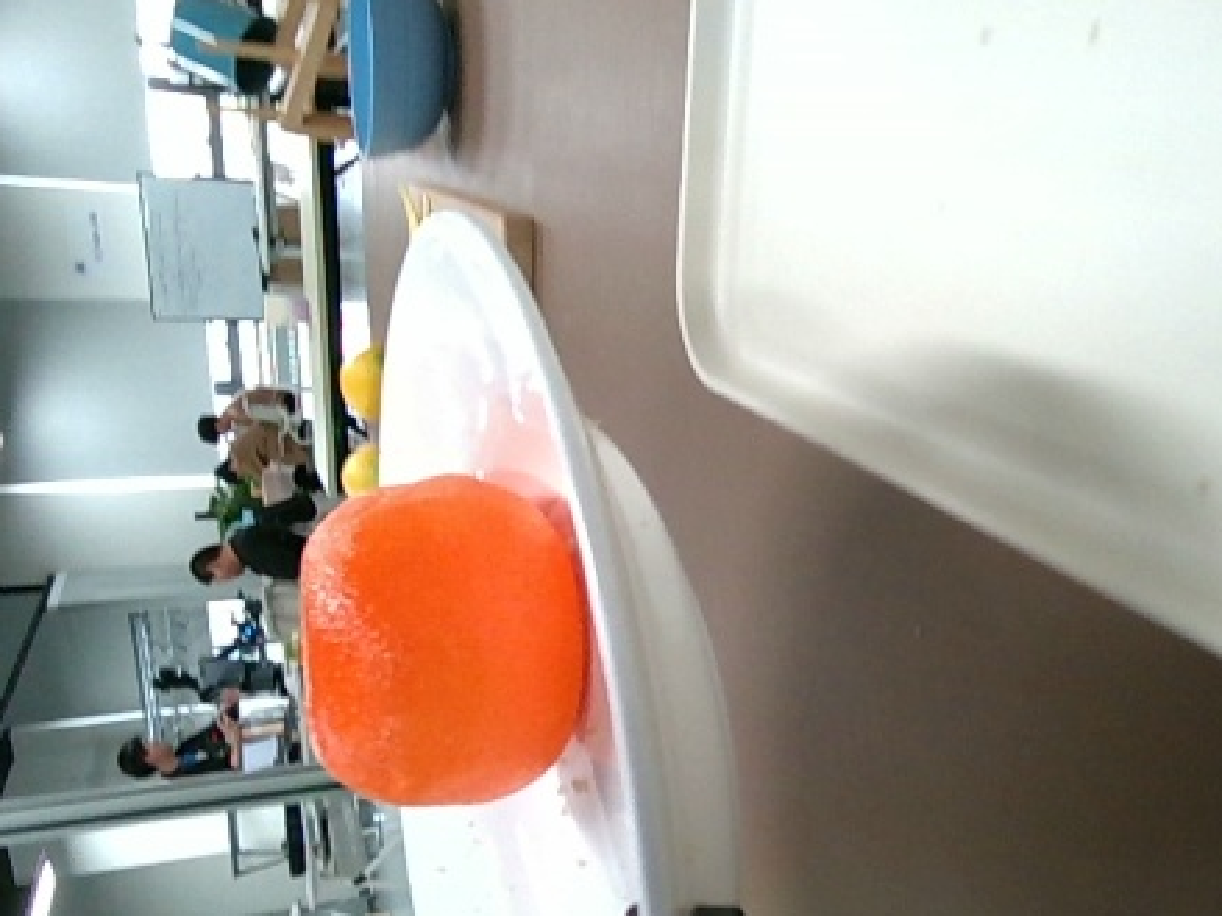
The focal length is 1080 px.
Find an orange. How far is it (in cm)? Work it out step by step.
Position in the image: (446, 638)
Endpoints: (436, 480), (454, 800)
Size in the image = √((454 - 436)² + (800 - 480)²) = 321 px
Actual size ≈ 6.1 cm
Distance = focal length · actual size / size in the image = 1080 · 6.1 / 321 = 20.5 cm
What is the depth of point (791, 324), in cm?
30.9
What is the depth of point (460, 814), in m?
0.287
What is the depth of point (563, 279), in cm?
52.2
